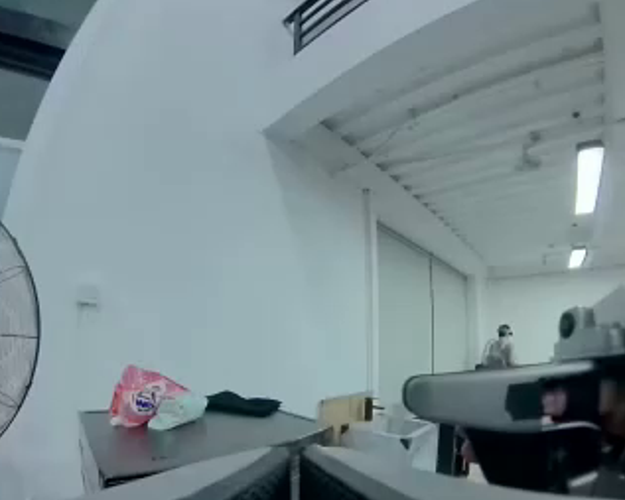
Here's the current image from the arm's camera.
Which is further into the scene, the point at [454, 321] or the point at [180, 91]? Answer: The point at [454, 321], it's more distant.
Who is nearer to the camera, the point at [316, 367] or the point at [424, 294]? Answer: The point at [316, 367] is the nearer one.
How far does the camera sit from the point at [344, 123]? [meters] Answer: Depth: 2.28 metres.
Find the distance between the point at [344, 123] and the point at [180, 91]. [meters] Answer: Looks like 1.23 metres.
